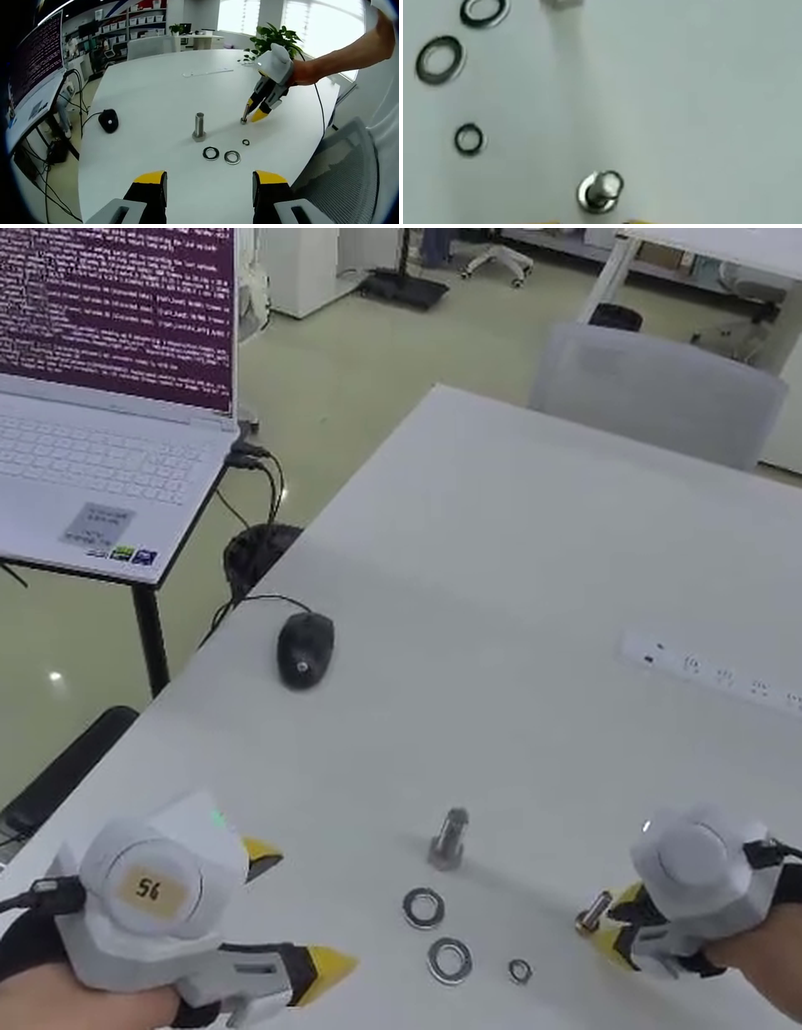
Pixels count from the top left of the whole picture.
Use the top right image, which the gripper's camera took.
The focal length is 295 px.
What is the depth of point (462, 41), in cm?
18.0
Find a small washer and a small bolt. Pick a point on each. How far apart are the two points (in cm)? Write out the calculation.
Small washer: pixel (467, 140), depth ~ 15.4 cm
Small bolt: pixel (602, 192), depth ~ 14.1 cm
Difference across the image ~ 7.7 cm
Depth difference = 15.4 - 14.1 = 1.3 cm
Total distance = sqrt(difference across the image**2 + depth difference**2) = sqrt(7.7**2 + 1.3**2) = 7.8 cm
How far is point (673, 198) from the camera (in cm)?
14.3
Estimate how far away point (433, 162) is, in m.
0.148
